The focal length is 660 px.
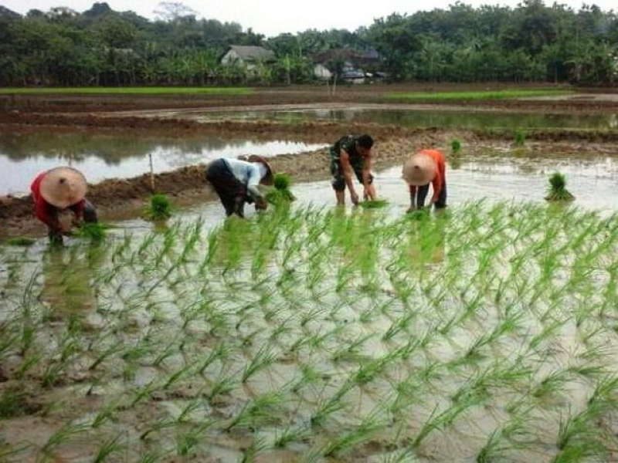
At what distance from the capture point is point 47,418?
115 inches

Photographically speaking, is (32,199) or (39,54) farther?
(39,54)

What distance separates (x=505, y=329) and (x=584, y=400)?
2.20ft

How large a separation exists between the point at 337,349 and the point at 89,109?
78.7ft

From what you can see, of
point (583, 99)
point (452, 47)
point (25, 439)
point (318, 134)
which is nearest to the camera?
point (25, 439)

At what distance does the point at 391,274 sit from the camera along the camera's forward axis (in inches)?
198

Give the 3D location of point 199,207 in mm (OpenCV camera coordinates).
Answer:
(-1425, -317, 8617)

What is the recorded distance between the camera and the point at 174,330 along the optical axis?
13.1ft

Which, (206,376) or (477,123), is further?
(477,123)

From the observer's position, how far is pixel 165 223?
7.55 m

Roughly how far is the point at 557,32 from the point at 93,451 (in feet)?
142

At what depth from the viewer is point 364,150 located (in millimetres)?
7480

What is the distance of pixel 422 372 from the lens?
3287mm

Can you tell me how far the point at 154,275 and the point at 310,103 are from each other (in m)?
25.3

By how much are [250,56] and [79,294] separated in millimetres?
46475

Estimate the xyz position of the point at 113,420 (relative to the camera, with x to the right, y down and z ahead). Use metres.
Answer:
(-0.86, 0.84, 2.91)

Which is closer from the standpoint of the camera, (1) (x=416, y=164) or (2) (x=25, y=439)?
(2) (x=25, y=439)

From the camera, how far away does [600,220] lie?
22.4 feet

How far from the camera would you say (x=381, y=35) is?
44.2 m

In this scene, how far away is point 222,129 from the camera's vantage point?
1845 cm

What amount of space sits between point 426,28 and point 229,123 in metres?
47.4

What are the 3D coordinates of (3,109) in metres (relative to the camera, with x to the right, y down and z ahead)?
(-11.43, -4.58, 24.72)

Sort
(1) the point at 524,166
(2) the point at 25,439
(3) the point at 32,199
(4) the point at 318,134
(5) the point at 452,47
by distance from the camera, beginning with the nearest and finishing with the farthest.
(2) the point at 25,439 → (3) the point at 32,199 → (1) the point at 524,166 → (4) the point at 318,134 → (5) the point at 452,47
